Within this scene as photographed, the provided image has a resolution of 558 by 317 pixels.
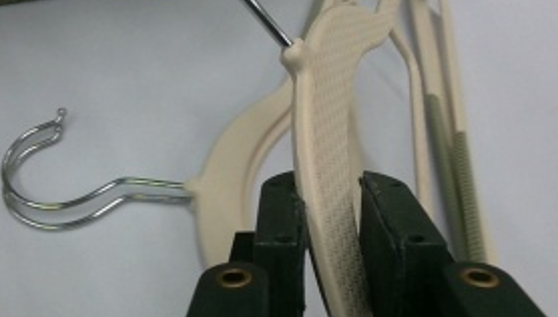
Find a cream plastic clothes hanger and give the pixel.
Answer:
(332, 131)

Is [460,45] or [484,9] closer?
[460,45]

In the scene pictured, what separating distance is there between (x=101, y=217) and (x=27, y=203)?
0.029 meters

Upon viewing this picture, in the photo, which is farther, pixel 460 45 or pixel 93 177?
pixel 460 45

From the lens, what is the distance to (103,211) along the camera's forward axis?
0.177 meters

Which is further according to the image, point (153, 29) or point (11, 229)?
point (153, 29)

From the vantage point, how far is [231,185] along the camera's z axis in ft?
0.625

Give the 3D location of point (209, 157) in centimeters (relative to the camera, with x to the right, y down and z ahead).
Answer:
(-3.1, 0.0, 19.9)

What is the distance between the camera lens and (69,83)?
0.718 ft

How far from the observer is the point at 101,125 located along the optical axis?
20.5 cm

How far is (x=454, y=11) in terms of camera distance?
30.8 cm

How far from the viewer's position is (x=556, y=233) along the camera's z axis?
20.1 cm

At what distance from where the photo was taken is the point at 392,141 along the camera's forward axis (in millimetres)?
223

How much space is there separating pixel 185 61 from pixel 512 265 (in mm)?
191

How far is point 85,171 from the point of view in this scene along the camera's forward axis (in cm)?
18.8

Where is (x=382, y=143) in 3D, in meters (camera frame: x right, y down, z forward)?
(0.053, -0.007, 0.222)

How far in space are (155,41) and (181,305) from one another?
0.151 meters

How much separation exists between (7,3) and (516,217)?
0.948 feet
